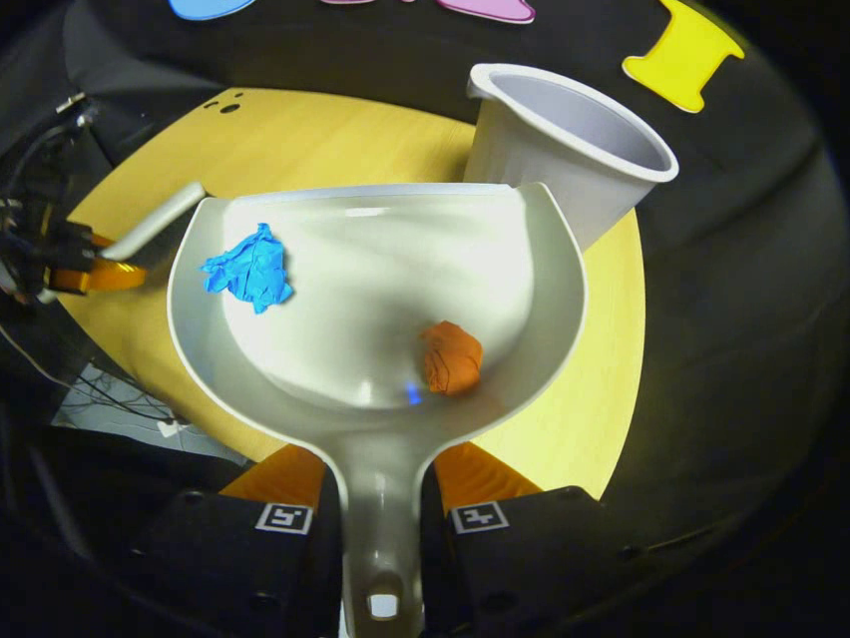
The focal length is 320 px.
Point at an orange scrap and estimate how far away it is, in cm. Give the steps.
Position in the image: (451, 357)
Edge pixels: (422, 360), (483, 356)
Apparent span = sqrt((483 - 422)**2 + (360 - 356)**2) = 61 px
Actual span ~ 3.0 cm
Depth = focal length * actual span / apparent span = 320 * 3.0 / 61 = 15.7 cm
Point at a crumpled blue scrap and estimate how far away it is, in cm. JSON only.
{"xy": [248, 266], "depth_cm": 16.8}
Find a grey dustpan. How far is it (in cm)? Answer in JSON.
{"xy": [378, 293], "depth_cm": 16.6}
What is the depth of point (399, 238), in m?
0.173
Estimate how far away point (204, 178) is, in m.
0.290
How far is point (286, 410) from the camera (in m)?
0.132
